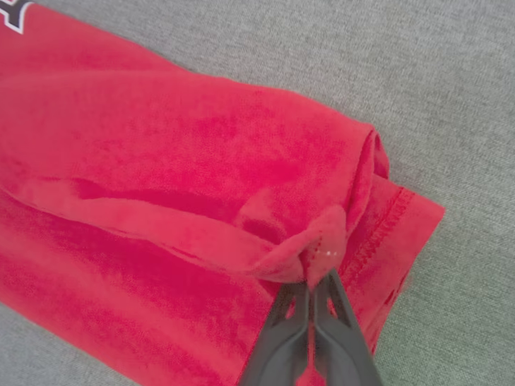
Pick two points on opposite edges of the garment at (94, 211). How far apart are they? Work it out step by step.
Actual span ≈ 13.6 cm
Endpoints: (45, 327), (161, 58)
Apparent span = sqrt((161 - 45)^2 + (327 - 58)^2) = 293 px
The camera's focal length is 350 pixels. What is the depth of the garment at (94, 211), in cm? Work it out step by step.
Depth = focal length * actual span / apparent span = 350 * 13.6 / 293 = 16.2 cm
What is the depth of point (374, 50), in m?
0.159
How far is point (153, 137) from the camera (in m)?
0.149
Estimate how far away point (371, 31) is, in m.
0.160
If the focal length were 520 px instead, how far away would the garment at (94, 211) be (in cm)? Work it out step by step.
Depth = focal length * actual span / apparent span = 520 * 13.6 / 293 = 24.1 cm
